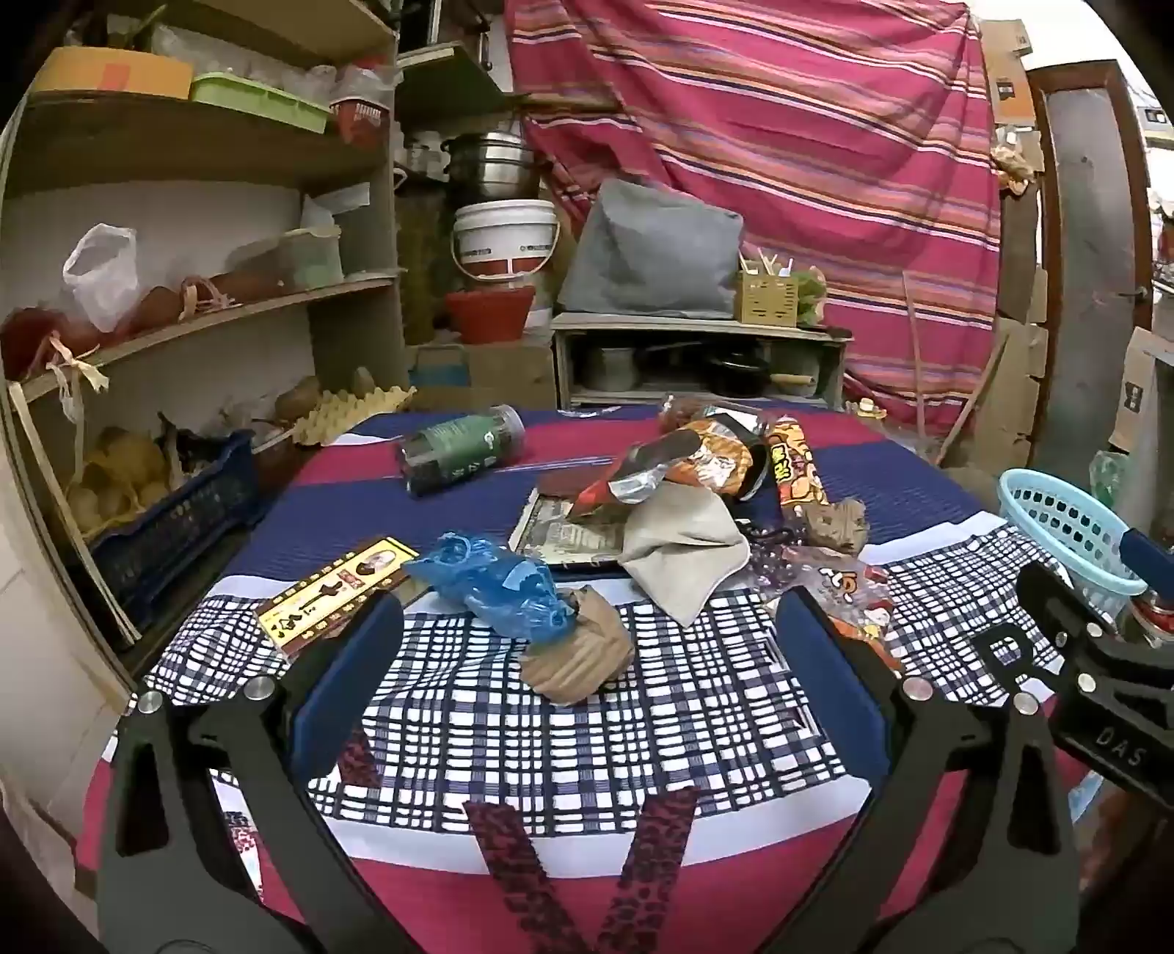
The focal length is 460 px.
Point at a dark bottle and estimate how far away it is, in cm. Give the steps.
Position in the image: (461, 448)
Opposite edges: (451, 420), (472, 476)
Apparent size = √((472 - 451)² + (476 - 420)²) = 60 px
Actual size ≈ 5.8 cm
Depth = focal length × actual size / apparent size = 460 × 5.8 / 60 = 44.5 cm
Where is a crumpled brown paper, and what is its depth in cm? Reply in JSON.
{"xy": [579, 652], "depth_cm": 20.4}
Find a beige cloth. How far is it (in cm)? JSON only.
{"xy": [682, 543], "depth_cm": 28.5}
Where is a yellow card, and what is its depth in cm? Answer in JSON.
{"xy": [338, 595], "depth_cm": 25.1}
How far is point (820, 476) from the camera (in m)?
0.411
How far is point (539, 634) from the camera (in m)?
0.193
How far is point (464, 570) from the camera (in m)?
0.242
